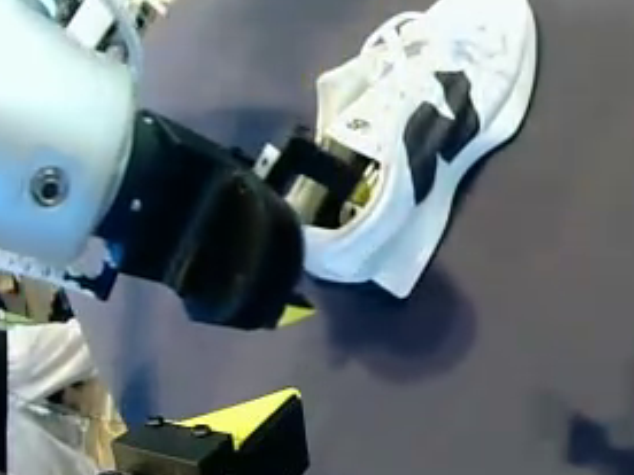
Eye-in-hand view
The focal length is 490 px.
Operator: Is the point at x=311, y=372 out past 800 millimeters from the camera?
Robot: no
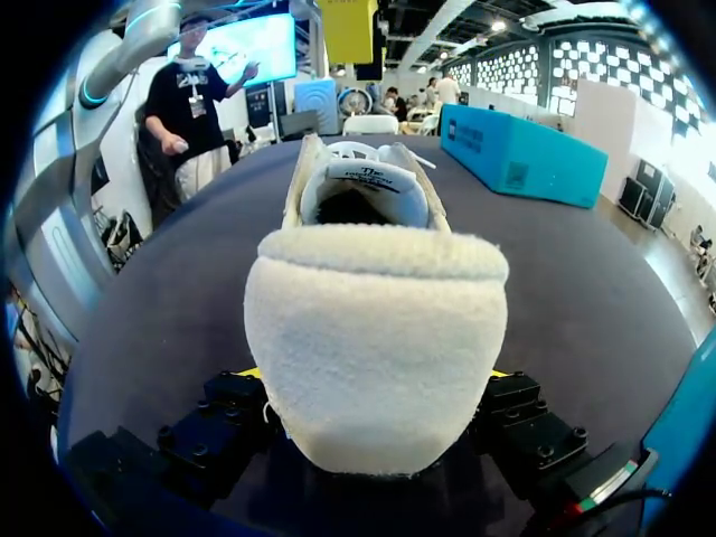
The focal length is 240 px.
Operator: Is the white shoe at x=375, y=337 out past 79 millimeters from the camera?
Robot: no
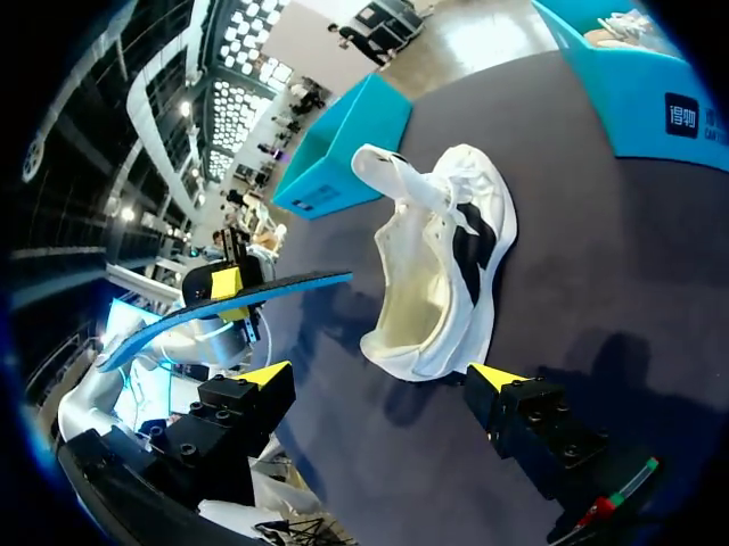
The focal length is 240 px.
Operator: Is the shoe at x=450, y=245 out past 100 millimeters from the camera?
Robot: yes
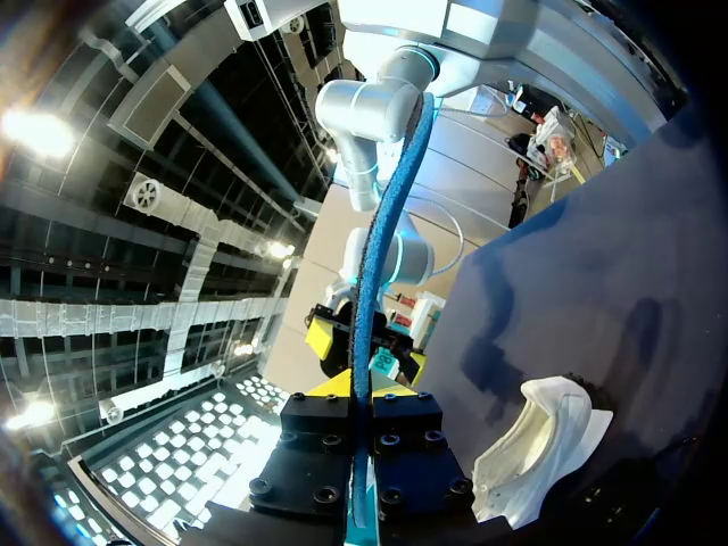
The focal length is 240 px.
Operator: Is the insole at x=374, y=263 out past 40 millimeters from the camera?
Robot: yes
